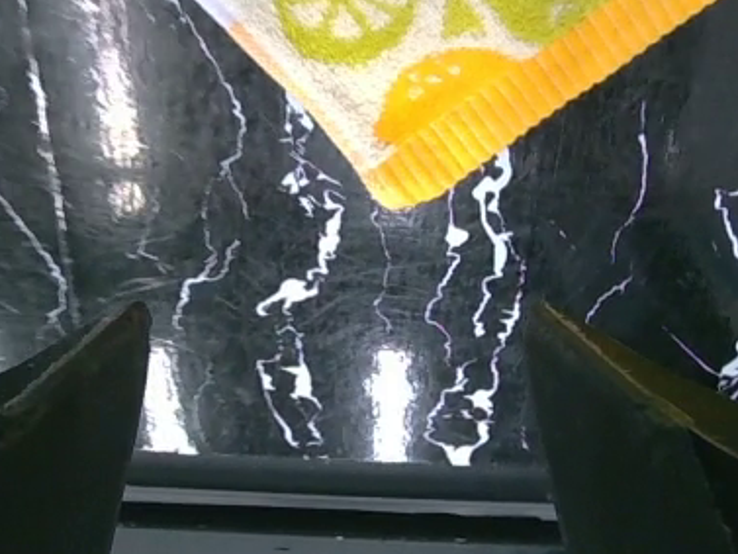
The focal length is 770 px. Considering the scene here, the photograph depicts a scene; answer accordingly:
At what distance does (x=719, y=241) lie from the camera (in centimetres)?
24.3

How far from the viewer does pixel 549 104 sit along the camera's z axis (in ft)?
0.698

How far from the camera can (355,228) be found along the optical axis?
24.2 cm

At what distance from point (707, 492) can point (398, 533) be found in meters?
0.258

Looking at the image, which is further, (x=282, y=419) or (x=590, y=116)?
(x=282, y=419)

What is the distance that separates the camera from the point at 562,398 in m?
0.128

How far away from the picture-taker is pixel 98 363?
12.0cm

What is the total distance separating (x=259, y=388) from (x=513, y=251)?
10.4 centimetres

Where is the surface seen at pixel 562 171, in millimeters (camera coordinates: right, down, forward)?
(58, -32, 231)

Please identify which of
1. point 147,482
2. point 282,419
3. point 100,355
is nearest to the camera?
point 100,355

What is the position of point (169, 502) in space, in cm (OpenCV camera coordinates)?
(-8.2, 9.2, 31.8)

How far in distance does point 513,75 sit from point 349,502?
187 millimetres

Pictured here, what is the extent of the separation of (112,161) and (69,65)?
0.103ft

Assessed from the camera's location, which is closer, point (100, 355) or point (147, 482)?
point (100, 355)

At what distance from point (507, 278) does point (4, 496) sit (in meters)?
0.188

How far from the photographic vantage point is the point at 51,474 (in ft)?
0.334

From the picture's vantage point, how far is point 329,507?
31.8 centimetres

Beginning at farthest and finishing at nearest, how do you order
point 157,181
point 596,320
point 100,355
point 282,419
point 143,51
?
point 282,419
point 596,320
point 157,181
point 143,51
point 100,355

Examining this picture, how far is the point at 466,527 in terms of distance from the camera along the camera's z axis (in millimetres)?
322

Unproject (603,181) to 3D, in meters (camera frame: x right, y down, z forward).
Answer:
(0.071, -0.029, 0.232)

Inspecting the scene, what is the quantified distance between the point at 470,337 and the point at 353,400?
0.165 feet

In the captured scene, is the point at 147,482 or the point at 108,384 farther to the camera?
the point at 147,482

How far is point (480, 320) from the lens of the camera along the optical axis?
262 mm
